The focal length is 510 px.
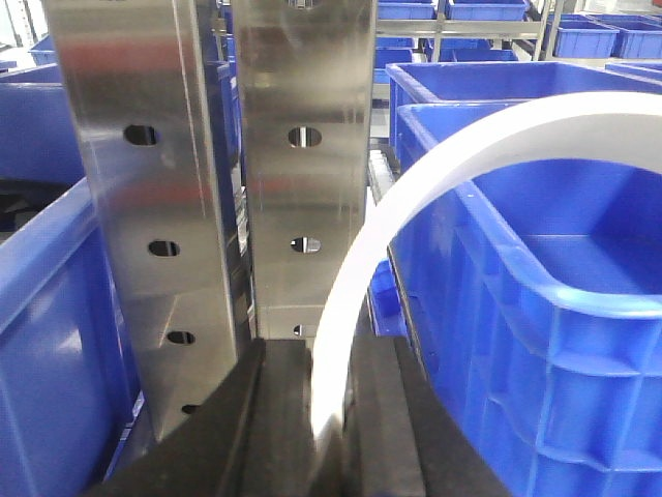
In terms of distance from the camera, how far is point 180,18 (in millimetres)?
163

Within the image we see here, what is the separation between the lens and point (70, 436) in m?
0.246

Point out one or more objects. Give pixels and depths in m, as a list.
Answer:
- blue bin (579, 300): 0.186 m

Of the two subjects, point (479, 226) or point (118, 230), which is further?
point (479, 226)

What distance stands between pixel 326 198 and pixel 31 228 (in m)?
0.127

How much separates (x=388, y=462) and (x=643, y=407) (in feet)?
0.595

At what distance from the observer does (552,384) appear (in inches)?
8.07

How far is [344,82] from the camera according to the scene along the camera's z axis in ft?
0.583

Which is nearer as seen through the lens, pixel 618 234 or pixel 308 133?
pixel 308 133

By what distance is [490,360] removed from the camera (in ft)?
0.838

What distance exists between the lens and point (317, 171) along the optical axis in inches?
7.64

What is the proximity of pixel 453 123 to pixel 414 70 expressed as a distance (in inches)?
17.83

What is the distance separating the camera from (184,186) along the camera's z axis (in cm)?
19.4

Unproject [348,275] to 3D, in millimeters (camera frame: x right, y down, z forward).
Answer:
(6, 10, 108)

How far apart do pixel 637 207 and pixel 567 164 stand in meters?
0.095

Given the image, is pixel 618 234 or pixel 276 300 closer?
pixel 276 300

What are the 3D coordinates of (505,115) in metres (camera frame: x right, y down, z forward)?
(0.041, -0.025, 0.114)

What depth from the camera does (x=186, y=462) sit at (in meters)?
0.070
